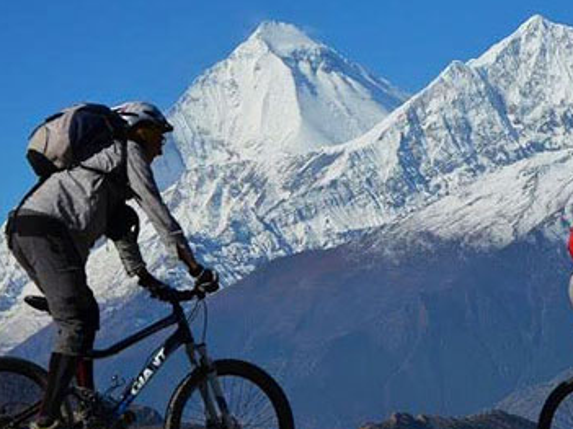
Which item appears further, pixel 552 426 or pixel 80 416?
pixel 552 426

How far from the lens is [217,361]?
721 inches

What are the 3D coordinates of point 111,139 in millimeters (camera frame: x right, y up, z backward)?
(-1689, 726, -16955)

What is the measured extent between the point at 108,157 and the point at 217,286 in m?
1.69

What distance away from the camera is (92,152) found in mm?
16862

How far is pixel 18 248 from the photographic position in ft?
55.1

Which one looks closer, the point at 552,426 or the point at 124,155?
the point at 124,155

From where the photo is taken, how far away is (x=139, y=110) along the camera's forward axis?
17.3 m

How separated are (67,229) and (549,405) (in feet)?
21.6

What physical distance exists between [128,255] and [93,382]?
51.7 inches

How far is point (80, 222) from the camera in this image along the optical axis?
16674 mm

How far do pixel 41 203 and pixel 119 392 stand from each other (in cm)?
211

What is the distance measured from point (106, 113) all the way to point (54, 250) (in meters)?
1.44

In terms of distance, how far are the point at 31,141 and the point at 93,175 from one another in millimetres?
776

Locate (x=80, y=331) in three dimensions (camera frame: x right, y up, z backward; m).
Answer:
(-1.95, -1.12, -16.68)

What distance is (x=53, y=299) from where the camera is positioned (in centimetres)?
1672

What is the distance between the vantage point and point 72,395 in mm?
17008

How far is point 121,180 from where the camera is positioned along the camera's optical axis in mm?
16934

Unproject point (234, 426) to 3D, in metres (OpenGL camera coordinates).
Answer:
(-0.53, -2.15, -17.88)

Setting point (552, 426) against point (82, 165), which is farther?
point (552, 426)

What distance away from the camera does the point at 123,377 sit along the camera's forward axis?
17134mm
